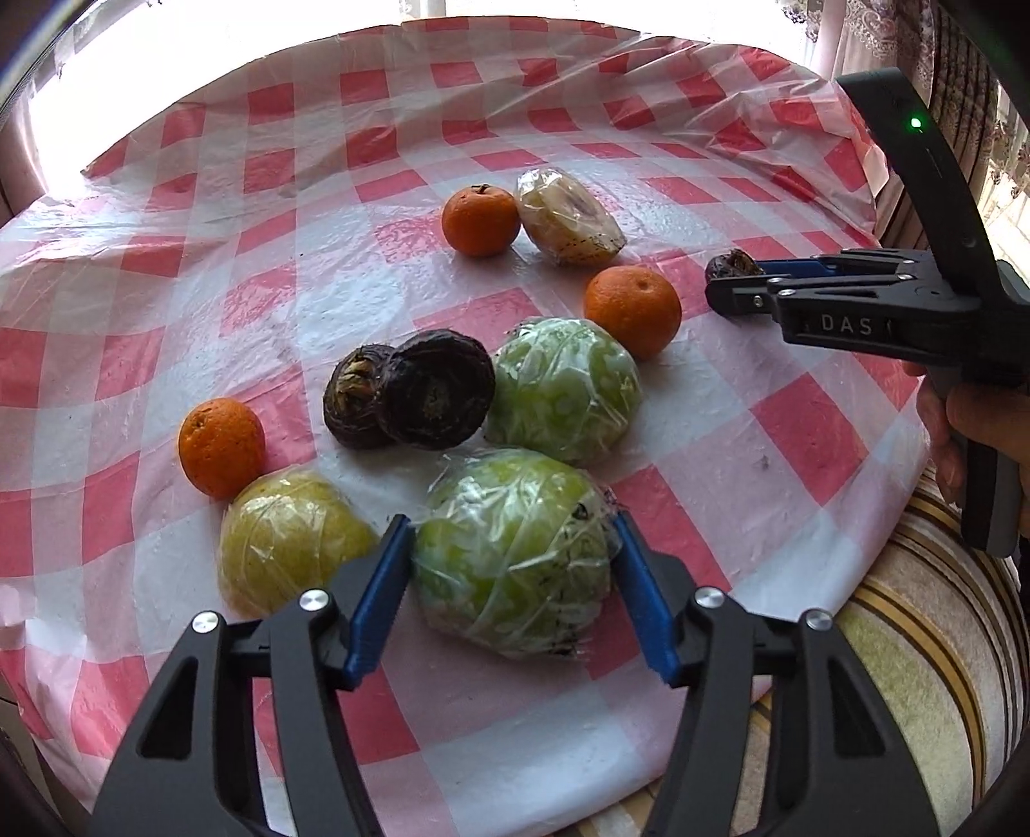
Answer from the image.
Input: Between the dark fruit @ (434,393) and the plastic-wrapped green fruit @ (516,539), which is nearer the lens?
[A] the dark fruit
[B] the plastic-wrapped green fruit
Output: B
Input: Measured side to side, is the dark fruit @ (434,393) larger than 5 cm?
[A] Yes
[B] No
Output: B
